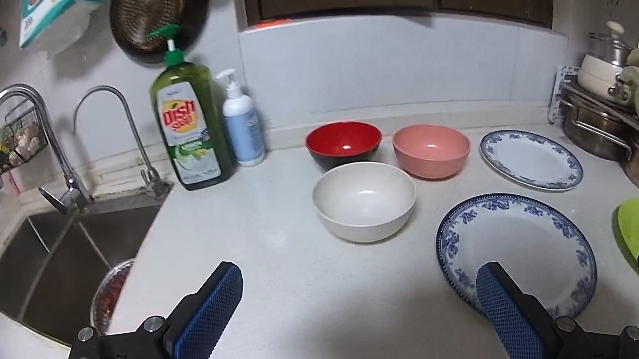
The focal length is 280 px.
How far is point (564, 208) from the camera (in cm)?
34.8
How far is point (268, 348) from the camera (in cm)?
22.1
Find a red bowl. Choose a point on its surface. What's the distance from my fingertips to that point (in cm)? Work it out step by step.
Where the fingertips would meet: pixel (358, 257), depth ≈ 13.1 cm
Red bowl: pixel (340, 143), depth ≈ 47.5 cm
Ahead = object depth − fingertip depth = 47.5 − 13.1 = 34.4 cm
Right of the fingertips ≈ -3.1 cm
Down from the fingertips ≈ -10.3 cm
Distance = √(ahead² + right² + down²) = √(34.4² + (-3.1)² + (-10.3)²) = 36.0 cm
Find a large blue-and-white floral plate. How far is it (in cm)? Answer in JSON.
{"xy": [530, 159], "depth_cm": 46.4}
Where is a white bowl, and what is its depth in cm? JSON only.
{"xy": [363, 201], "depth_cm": 38.3}
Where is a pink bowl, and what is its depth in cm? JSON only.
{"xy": [415, 145], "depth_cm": 47.1}
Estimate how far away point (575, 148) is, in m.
0.50
